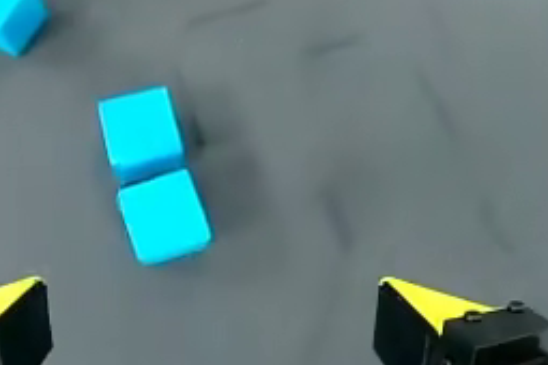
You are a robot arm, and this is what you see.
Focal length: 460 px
Question: Teleop here, how wide is the blue cube at pixel column 164, row 215 so I can set the jaws? I need it in cm. Reply in plain English.
Answer: I'd say 3.1 cm.

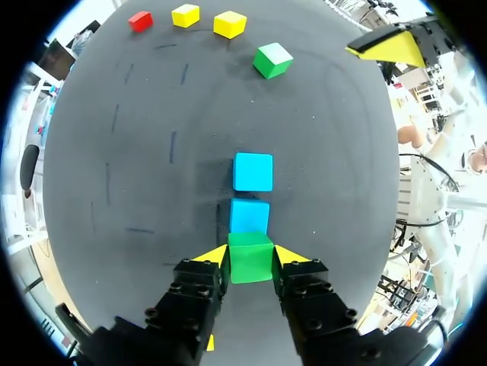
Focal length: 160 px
Question: Teleop here, how wide is the end blue cube at pixel column 253, row 168 so I can set the jaws? I need it in cm. Reply in plain English.
Answer: I'd say 3.1 cm.

